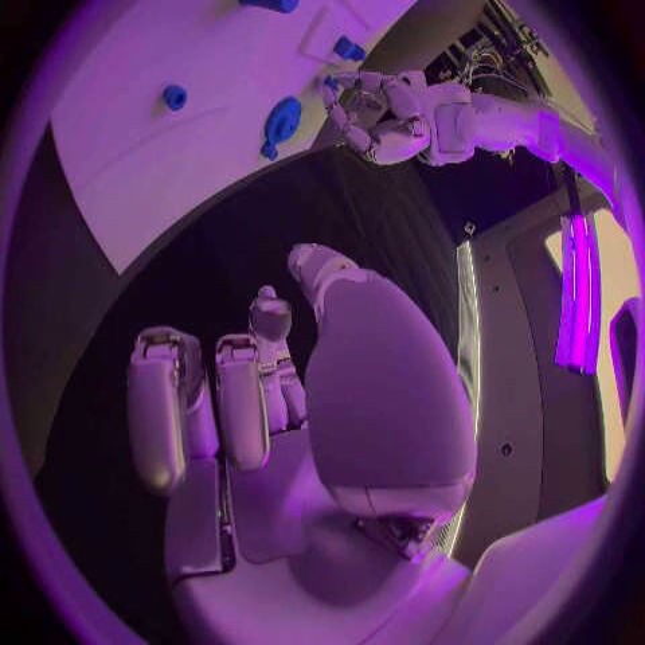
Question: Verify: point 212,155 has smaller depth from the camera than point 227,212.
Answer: yep

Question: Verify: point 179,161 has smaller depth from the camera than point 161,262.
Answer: yep

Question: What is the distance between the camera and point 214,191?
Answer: 0.194 m

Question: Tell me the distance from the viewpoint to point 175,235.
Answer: 0.181 m

